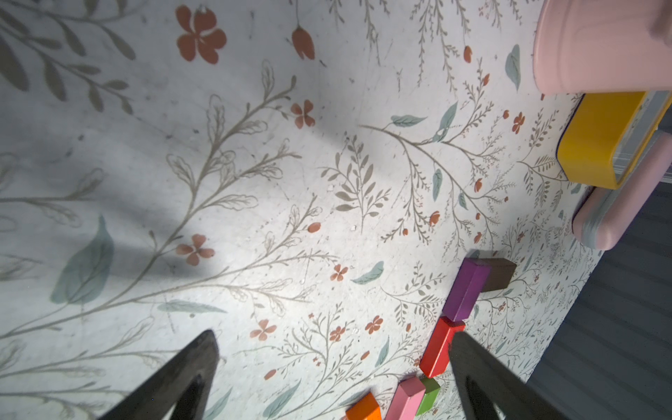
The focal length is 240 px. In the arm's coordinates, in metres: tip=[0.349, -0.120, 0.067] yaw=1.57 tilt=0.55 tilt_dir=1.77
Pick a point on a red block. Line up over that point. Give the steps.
Red block: at (435, 361)
Spot straight below the gripper: (291, 275)
Offset right in the picture ≈ 0.139 m
Offset up in the picture ≈ -0.140 m
Picture right, in the arm's axes = (cos(yaw), sin(yaw)) = (cos(1.57), sin(1.57)) = (0.001, 1.000)
Picture up, in the arm's axes = (-sin(yaw), cos(yaw)) = (-1.000, 0.001)
Move = offset right × picture right + offset up × picture up = 0.139 × (0.001, 1.000) + (-0.140) × (-1.000, 0.001) = (0.140, 0.139) m
Target = tip + move = (0.349, -0.120) + (0.140, 0.139) = (0.489, 0.019) m
Length of the move = √(0.140² + 0.139²) = 0.197 m
Already lined up (within 0.02 m)? 0.197 ≥ 0.02, so no
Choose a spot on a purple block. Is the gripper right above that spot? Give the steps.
Purple block: at (472, 276)
Spot straight below the gripper: (291, 275)
Offset right in the picture ≈ 0.168 m
Offset up in the picture ≈ -0.052 m
Picture right, in the arm's axes = (cos(yaw), sin(yaw)) = (cos(1.57), sin(1.57)) = (0.001, 1.000)
Picture up, in the arm's axes = (-sin(yaw), cos(yaw)) = (-1.000, 0.001)
Move = offset right × picture right + offset up × picture up = 0.168 × (0.001, 1.000) + (-0.052) × (-1.000, 0.001) = (0.052, 0.168) m
Target = tip + move = (0.349, -0.120) + (0.052, 0.168) = (0.401, 0.048) m
Length of the move = √(0.052² + 0.168²) = 0.176 m
Lined up (within 0.02 m)? 0.176 ≥ 0.02, so no
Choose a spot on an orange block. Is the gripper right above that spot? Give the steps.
Orange block: at (365, 404)
Spot straight below the gripper: (291, 275)
Offset right in the picture ≈ 0.058 m
Offset up in the picture ≈ -0.150 m
Picture right, in the arm's axes = (cos(yaw), sin(yaw)) = (cos(1.57), sin(1.57)) = (0.001, 1.000)
Picture up, in the arm's axes = (-sin(yaw), cos(yaw)) = (-1.000, 0.001)
Move = offset right × picture right + offset up × picture up = 0.058 × (0.001, 1.000) + (-0.150) × (-1.000, 0.001) = (0.150, 0.058) m
Target = tip + move = (0.349, -0.120) + (0.150, 0.058) = (0.499, -0.062) m
Length of the move = √(0.150² + 0.058²) = 0.161 m
Lined up (within 0.02 m)? 0.161 ≥ 0.02, so no
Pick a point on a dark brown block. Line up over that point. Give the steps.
Dark brown block: at (502, 268)
Spot straight below the gripper: (291, 275)
Offset right in the picture ≈ 0.220 m
Offset up in the picture ≈ -0.061 m (as if seen from straight overhead; perspective puts the point's pixel above the landing spot)
Picture right, in the arm's axes = (cos(yaw), sin(yaw)) = (cos(1.57), sin(1.57)) = (0.001, 1.000)
Picture up, in the arm's axes = (-sin(yaw), cos(yaw)) = (-1.000, 0.001)
Move = offset right × picture right + offset up × picture up = 0.220 × (0.001, 1.000) + (-0.061) × (-1.000, 0.001) = (0.061, 0.220) m
Target = tip + move = (0.349, -0.120) + (0.061, 0.220) = (0.410, 0.100) m
Length of the move = √(0.061² + 0.220²) = 0.228 m
Already lined up (within 0.02 m)? 0.228 ≥ 0.02, so no
